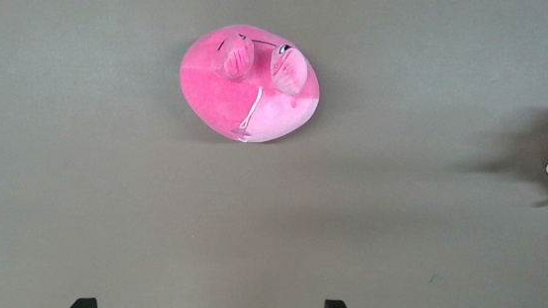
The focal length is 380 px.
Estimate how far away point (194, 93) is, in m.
0.497
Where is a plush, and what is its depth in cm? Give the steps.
Location: (248, 82)
Opposite edges: (202, 36), (294, 128)
Apparent span = √((294 − 202)² + (128 − 36)²) = 130 px
Actual span ≈ 16.7 cm
Depth = focal length × actual span ÷ apparent span = 380 × 16.7 ÷ 130 = 48.8 cm
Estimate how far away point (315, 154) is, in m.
0.612
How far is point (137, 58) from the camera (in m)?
0.589
